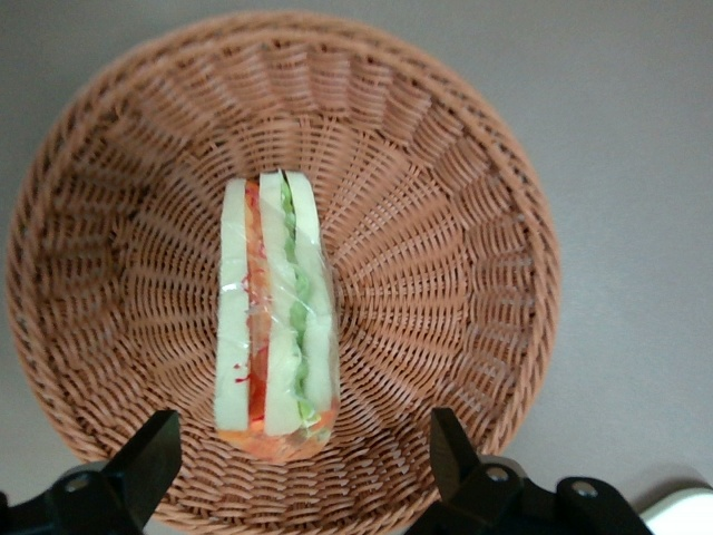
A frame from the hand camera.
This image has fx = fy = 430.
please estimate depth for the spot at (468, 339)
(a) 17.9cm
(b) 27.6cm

(b)

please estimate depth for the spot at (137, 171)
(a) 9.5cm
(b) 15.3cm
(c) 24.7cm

(c)

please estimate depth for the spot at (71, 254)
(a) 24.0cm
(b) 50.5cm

(a)

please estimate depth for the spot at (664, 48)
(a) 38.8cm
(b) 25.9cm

(b)

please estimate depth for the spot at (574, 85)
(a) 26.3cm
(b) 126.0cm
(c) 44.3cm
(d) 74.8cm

(a)

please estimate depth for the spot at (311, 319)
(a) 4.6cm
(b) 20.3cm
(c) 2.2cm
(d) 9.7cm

(b)

